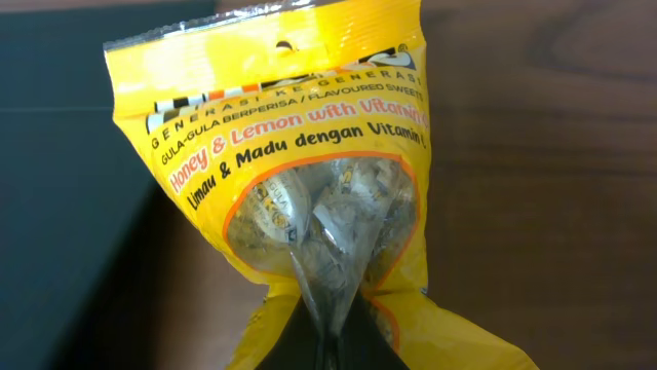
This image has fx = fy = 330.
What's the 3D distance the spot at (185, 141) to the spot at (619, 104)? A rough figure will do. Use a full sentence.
The vector from the spot at (185, 141) to the spot at (619, 104) has a length of 199mm.
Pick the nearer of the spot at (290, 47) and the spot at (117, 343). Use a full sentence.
From the camera's viewpoint, the closer of the spot at (290, 47) and the spot at (117, 343) is the spot at (290, 47).
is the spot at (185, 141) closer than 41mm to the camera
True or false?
False.
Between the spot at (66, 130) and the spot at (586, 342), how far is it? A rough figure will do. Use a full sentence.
As the crow flies, the spot at (586, 342) to the spot at (66, 130) is 291mm.
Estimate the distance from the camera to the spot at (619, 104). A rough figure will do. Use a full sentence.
The spot at (619, 104) has a depth from the camera of 162mm.
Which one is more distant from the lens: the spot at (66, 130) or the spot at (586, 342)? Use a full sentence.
Out of the spot at (66, 130) and the spot at (586, 342), the one further from the camera is the spot at (66, 130).
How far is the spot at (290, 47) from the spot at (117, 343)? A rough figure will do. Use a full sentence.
distance from the spot at (290, 47) to the spot at (117, 343) is roughly 165mm
